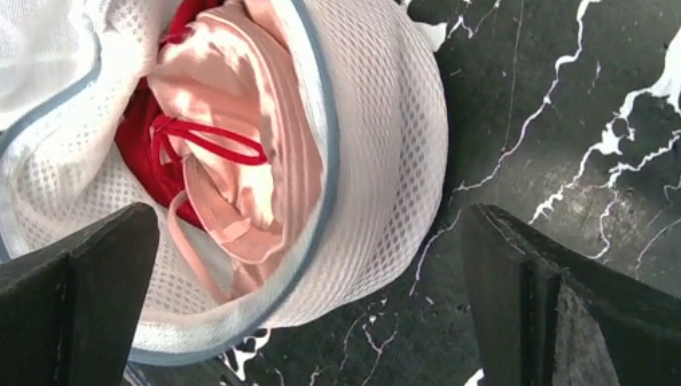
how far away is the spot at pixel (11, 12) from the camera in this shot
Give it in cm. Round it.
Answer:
20 centimetres.
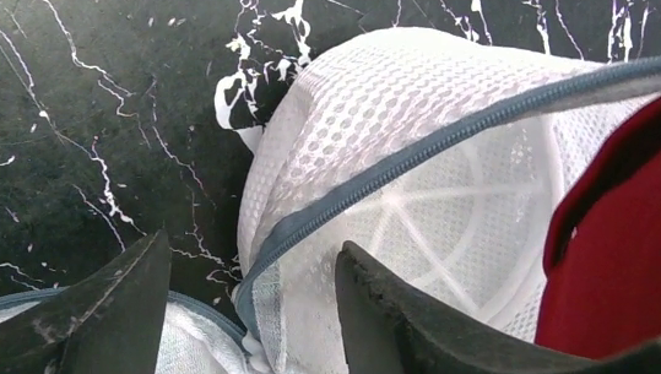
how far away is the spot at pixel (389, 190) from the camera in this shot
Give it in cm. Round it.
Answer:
26 centimetres.
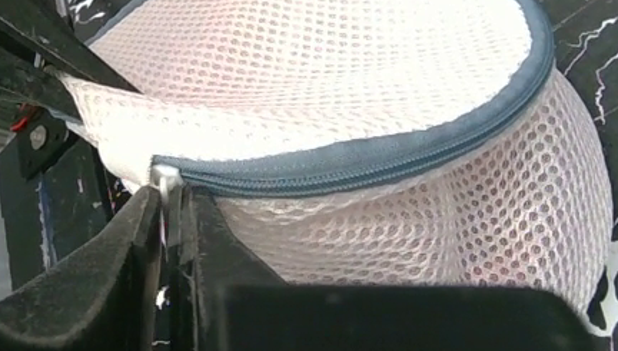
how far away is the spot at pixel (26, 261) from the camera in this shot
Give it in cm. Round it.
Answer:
46 centimetres.
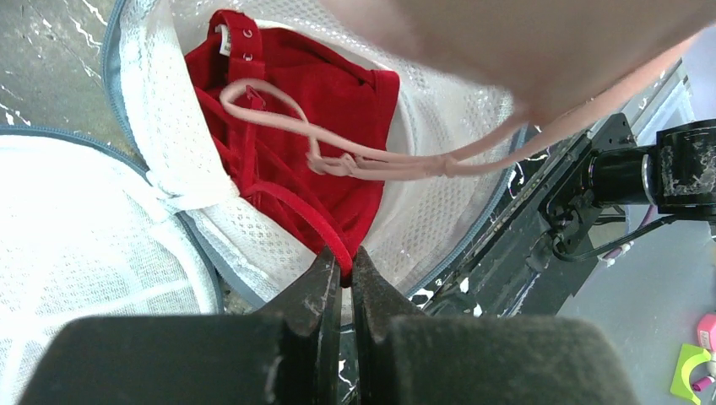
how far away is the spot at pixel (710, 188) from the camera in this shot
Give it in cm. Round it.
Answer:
30 centimetres.
